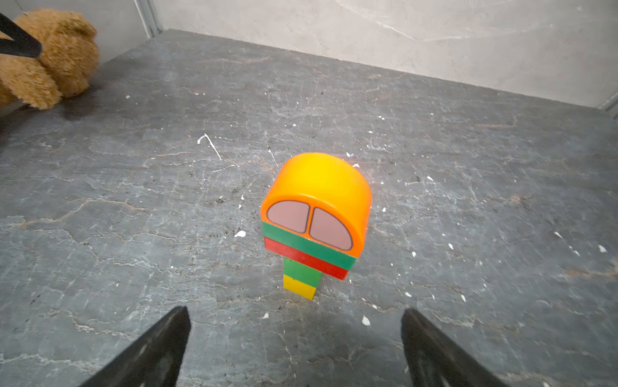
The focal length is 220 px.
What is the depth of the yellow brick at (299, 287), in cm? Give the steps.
Physical size ≈ 3.2 cm
Edges: (283, 281), (314, 294)
Size in the image = √((314 - 283)² + (294 - 281)²) = 34 px
Depth = focal length × physical size / size in the image = 220 × 3.2 / 34 = 20.7 cm
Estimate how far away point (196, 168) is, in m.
0.320
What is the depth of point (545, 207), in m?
0.309
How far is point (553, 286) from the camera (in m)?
0.243
